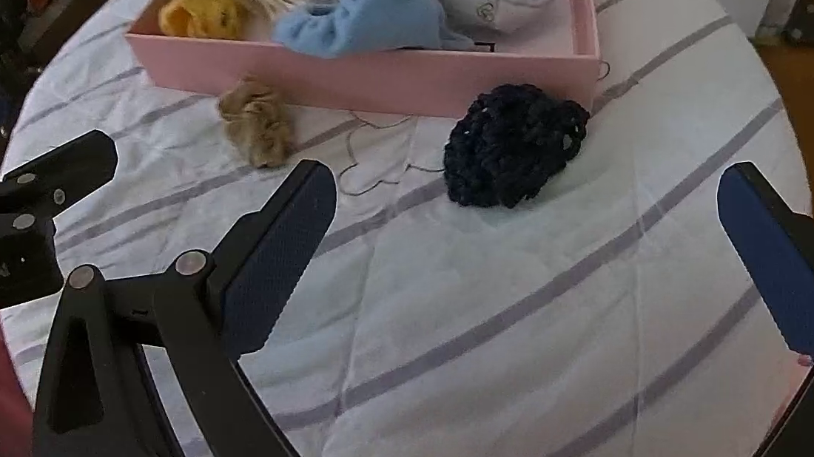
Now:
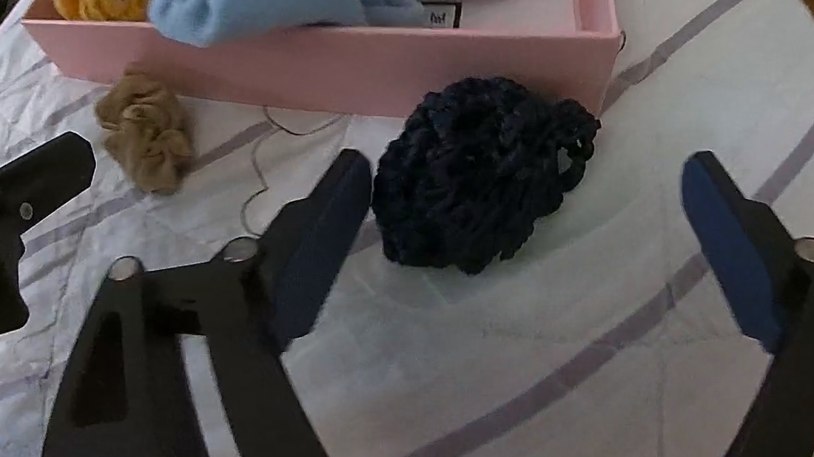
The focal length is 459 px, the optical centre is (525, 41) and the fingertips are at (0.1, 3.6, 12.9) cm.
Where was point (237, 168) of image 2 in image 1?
[334, 150]
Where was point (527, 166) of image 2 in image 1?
[543, 136]
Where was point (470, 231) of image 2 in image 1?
[508, 175]
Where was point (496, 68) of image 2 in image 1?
[523, 78]
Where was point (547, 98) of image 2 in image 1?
[555, 98]
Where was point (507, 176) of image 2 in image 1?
[531, 142]
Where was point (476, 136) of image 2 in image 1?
[513, 117]
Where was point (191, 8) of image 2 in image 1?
[320, 32]
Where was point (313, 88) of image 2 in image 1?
[393, 95]
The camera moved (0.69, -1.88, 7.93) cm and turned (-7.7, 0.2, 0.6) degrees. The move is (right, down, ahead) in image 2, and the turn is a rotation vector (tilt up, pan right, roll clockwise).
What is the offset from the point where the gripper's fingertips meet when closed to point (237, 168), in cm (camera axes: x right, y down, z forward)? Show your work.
Same point in image 1: (334, 150)
Lens distortion: too large to triangulate
Depth: about 13.6 cm
Right of the camera: about -10.3 cm
Down from the camera: about 4.6 cm
From the fingertips = (right, down, depth) - fingertips = (-10.3, 4.6, 13.6) - (0.1, 3.6, 12.9) = (-10.4, 1.0, 0.7) cm
Between the fingers? no
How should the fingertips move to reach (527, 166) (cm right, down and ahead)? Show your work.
Same point in image 1: (543, 136)
Lens distortion: small
Without the rotation = (543, 136) rotated by (7.7, -0.2, -0.6) degrees = (542, 73)
Shift in y = 73 - 166 = -93 px
Pixels from centre = 73 - 41 = 32 px
Depth = (focal length * move down - pixels from centre * move ahead) / shift = (459 * (-1.88) - 32 * 7.93) / (-93) = (-862.92 - 253.76) / (-93) = -1116.68 / (-93) = 12.0 cm
Right of the camera = (x - centre x) * depth / focal length = (527 - 525) * 12.0 / 459 = 0.1 cm
Down from the camera = (y - centre y) * depth / focal length = (166 - 41) * 12.0 / 459 = 3.3 cm
From the fingertips = (right, down, depth) - fingertips = (0.1, 3.3, 12.0) - (0.1, 3.6, 12.9) = (0.0, -0.3, -0.9) cm
Between the fingers? yes
